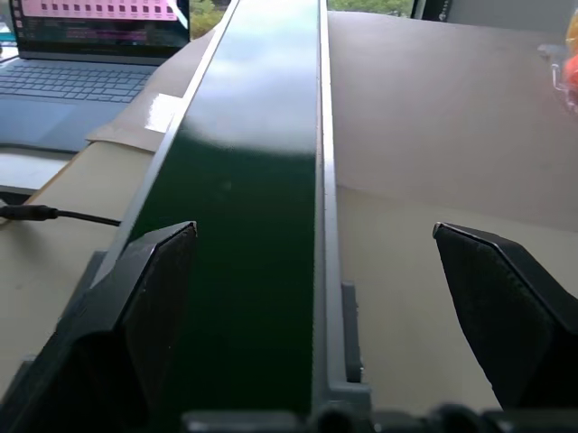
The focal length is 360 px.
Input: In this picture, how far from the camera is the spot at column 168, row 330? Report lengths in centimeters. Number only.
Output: 7.8
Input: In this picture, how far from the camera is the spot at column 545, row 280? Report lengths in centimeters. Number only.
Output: 6.8
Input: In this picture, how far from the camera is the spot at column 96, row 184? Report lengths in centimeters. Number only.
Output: 25.3
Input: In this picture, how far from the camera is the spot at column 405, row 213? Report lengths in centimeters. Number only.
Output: 22.9
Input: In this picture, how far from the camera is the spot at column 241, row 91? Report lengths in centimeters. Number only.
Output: 23.9
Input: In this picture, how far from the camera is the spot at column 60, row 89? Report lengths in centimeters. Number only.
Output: 51.2
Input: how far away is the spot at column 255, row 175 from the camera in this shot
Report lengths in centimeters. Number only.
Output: 18.4
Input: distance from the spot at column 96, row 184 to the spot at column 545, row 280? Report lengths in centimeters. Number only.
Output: 26.6
